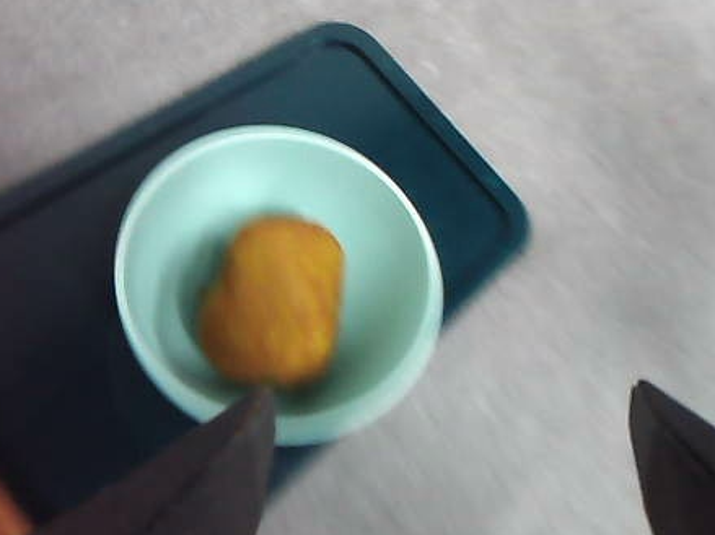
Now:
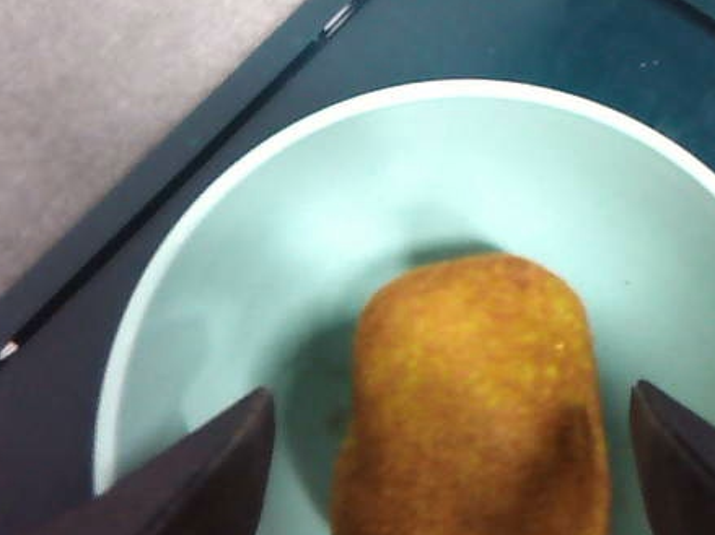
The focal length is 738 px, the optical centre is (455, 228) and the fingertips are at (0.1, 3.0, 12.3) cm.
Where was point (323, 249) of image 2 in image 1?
[222, 199]
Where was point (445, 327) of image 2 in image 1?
[280, 244]
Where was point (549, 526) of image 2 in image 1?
[311, 334]
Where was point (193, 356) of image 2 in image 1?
[157, 232]
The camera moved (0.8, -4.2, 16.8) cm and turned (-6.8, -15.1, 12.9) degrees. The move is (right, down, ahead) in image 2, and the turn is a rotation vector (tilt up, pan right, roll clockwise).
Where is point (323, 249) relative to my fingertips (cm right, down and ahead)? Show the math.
Match in image 1: (222, 199)
Lens distortion: small
Without the rotation = (222, 199) rotated by (6.8, 15.1, -12.9) degrees = (411, 144)
Shift in y = 144 - 249 = -105 px
Pixels from centre = 144 - 228 = -84 px
Depth = (focal length * move down - pixels from centre * move ahead) / shift = (738 * (-4.2) - (-84) * 16.8) / (-105) = (-3099.6 - (-1411.2)) / (-105) = -1688.4 / (-105) = 16.1 cm
Right of the camera = (x - centre x) * depth / focal length = (323 - 455) * 16.1 / 738 = -2.9 cm
Down from the camera = (y - centre y) * depth / focal length = (249 - 228) * 16.1 / 738 = 0.5 cm
Offset = (right, down, depth) - fingertips = (-2.9, 0.5, 16.1) - (0.1, 3.0, 12.3) = (-3.0, -2.5, 3.8) cm
If I closed now, would that point be between the fingertips? no
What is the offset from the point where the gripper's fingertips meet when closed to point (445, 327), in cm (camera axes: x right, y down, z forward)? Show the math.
Match in image 1: (280, 244)
Lens distortion: small
Without the rotation = (280, 244) rotated by (6.8, 15.1, -12.9) degrees = (474, 173)
Shift in y = 173 - 327 = -154 px
Pixels from centre = 173 - 228 = -55 px
Depth = (focal length * move down - pixels from centre * move ahead) / shift = (738 * (-4.2) - (-55) * 16.8) / (-154) = (-3099.6 - (-924)) / (-154) = -2175.6 / (-154) = 14.1 cm
Right of the camera = (x - centre x) * depth / focal length = (445 - 455) * 14.1 / 738 = -0.2 cm
Down from the camera = (y - centre y) * depth / focal length = (327 - 228) * 14.1 / 738 = 1.9 cm
Offset = (right, down, depth) - fingertips = (-0.2, 1.9, 14.1) - (0.1, 3.0, 12.3) = (-0.3, -1.1, 1.8) cm
If I closed now, would that point be between the fingertips? no
